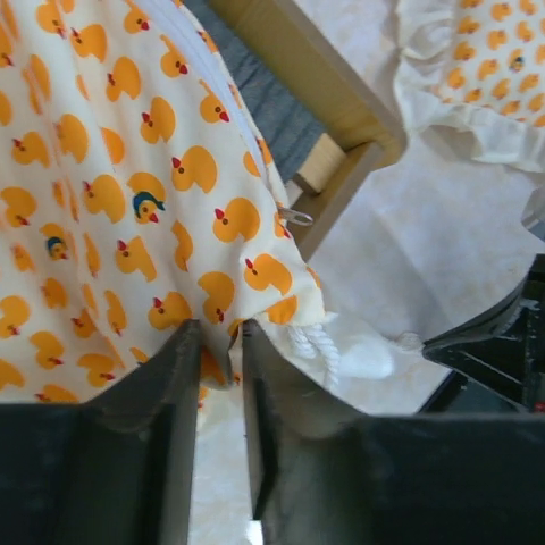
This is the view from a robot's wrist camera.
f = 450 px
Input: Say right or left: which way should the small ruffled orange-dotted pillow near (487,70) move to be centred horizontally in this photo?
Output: Left
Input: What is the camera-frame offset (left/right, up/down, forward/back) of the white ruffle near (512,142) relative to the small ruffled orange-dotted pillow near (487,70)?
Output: Right: 5.1 centimeters, then down: 4.2 centimeters, then forward: 4.7 centimeters
